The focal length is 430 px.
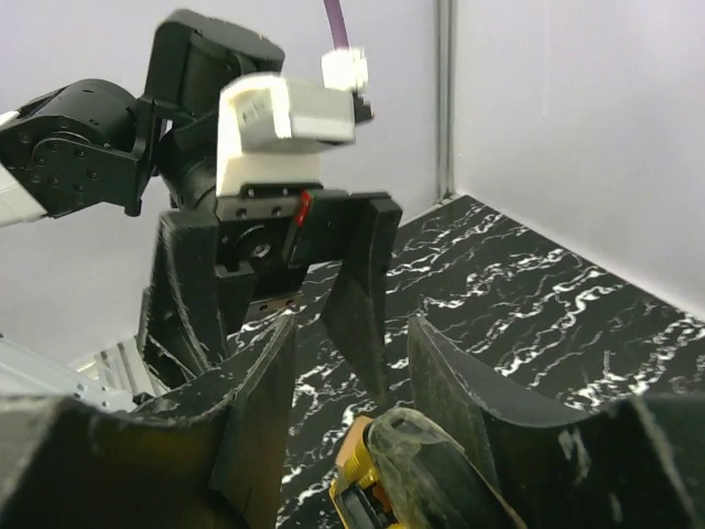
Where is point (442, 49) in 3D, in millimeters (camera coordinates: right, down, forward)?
(167, -430, 837)

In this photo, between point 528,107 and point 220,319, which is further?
point 528,107

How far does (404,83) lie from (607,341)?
23.17 inches

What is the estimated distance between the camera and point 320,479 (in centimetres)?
8.6

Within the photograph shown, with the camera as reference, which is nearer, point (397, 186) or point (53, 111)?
point (53, 111)

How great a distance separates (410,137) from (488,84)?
0.611ft

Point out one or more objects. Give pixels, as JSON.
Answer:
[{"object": "yellow utility knife", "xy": [402, 479]}]

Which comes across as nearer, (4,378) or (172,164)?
(172,164)

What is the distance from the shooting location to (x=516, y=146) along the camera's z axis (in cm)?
82.6

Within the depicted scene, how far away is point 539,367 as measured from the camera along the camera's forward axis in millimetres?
633

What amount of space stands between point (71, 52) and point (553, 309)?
789mm

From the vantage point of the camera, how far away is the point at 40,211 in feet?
0.881

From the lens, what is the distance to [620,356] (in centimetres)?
62.9

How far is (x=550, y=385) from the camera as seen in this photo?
60.7cm

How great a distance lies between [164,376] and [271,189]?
0.112 meters

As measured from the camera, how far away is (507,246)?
0.849 m

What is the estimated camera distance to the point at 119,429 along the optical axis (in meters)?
0.033

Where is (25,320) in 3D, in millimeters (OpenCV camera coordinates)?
(-521, 80, 671)
